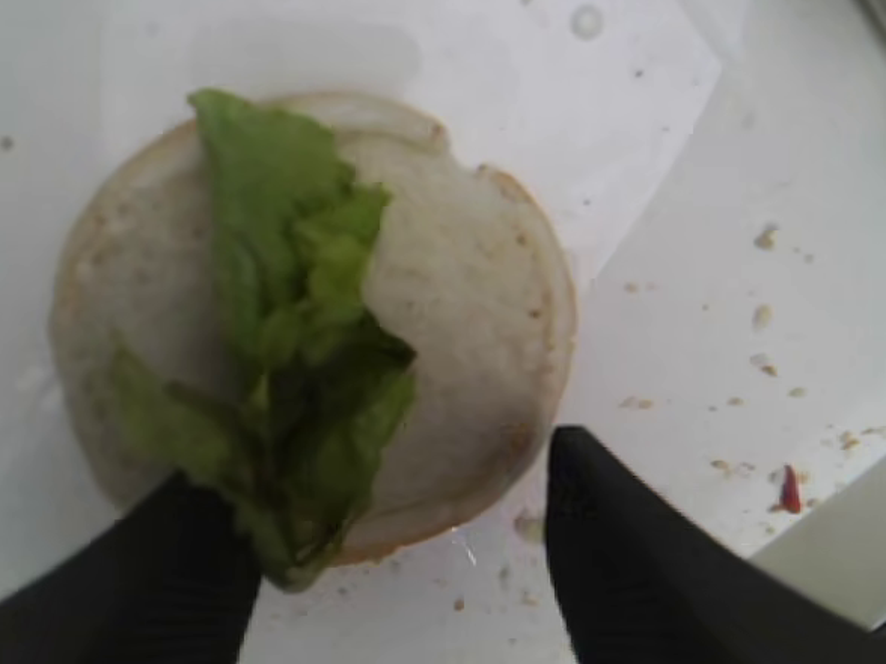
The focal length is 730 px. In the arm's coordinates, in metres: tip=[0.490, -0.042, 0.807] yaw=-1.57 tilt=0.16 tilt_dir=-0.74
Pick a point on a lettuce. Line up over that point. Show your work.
Lettuce: at (291, 356)
Where the gripper would land: (395, 432)
Offset right in the picture ≈ -0.018 m
Offset up in the picture ≈ 0.024 m
Picture right, in the arm's axes = (cos(yaw), sin(yaw)) = (cos(-1.57), sin(-1.57)) = (0.001, -1.000)
Picture up, in the arm's axes = (-sin(yaw), cos(yaw)) = (1.000, 0.001)
Move = offset right × picture right + offset up × picture up = -0.018 × (0.001, -1.000) + 0.024 × (1.000, 0.001) = (0.024, 0.018) m
Target = tip + move = (0.490, -0.042) + (0.024, 0.018) = (0.514, -0.024) m
Length of the move = √(0.024² + 0.018²) = 0.030 m
Lined up already (within 0.02 m)? 0.030 ≥ 0.02, so no
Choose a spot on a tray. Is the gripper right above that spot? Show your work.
Tray: at (644, 137)
Where the gripper would land: (395, 432)
Offset right in the picture ≈ 0.047 m
Offset up in the picture ≈ 0.053 m
Picture right, in the arm's axes = (cos(yaw), sin(yaw)) = (cos(-1.57), sin(-1.57)) = (0.001, -1.000)
Picture up, in the arm's axes = (-sin(yaw), cos(yaw)) = (1.000, 0.001)
Move = offset right × picture right + offset up × picture up = 0.047 × (0.001, -1.000) + 0.053 × (1.000, 0.001) = (0.053, -0.047) m
Target = tip + move = (0.490, -0.042) + (0.053, -0.047) = (0.543, -0.089) m
Length of the move = √(0.053² + (-0.047)²) = 0.071 m
Lined up (within 0.02 m)? 0.071 ≥ 0.02, so no
